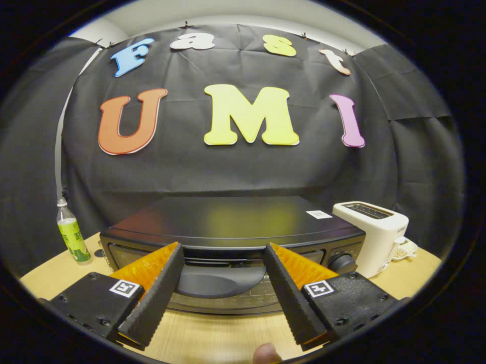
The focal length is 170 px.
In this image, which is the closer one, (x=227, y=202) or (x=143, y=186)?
(x=227, y=202)

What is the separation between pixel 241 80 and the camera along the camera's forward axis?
1.864ft

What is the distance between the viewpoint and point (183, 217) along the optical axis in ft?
0.72

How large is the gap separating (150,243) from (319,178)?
58.9 centimetres

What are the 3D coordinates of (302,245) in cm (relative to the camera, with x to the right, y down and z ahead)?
(6.1, 7.1, 14.8)

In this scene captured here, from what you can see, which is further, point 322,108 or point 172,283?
point 322,108

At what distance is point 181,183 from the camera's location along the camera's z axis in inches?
19.72

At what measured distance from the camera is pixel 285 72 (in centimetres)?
60.0

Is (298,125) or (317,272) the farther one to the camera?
(298,125)

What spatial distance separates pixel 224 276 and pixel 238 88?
68.7 centimetres

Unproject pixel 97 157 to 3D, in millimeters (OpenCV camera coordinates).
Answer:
(-552, -119, 444)

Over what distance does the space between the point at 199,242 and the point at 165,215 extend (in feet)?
0.33

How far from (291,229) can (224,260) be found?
8.8cm

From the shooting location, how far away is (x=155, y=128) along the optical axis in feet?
1.62

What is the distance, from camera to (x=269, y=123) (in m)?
0.57

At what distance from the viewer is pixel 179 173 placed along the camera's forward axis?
0.50 metres

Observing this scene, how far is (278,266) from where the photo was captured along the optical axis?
4.01 inches
